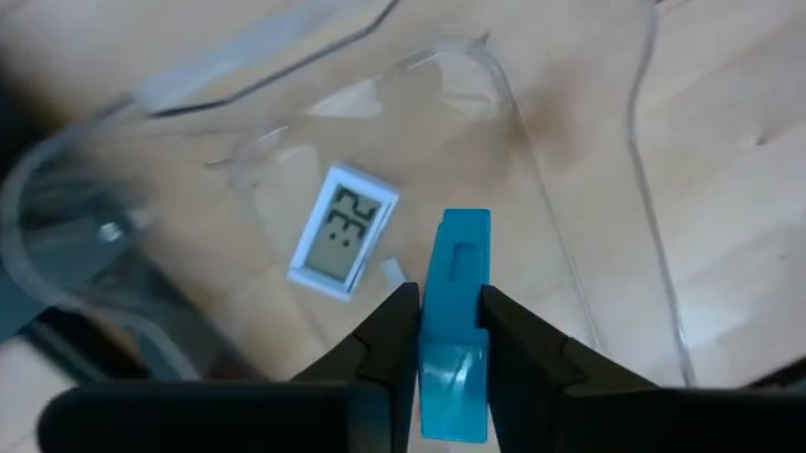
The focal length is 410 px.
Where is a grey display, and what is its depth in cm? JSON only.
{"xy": [343, 232], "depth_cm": 20.1}
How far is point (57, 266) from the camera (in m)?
0.195
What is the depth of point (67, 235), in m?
0.191
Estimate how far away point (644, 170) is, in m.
0.209
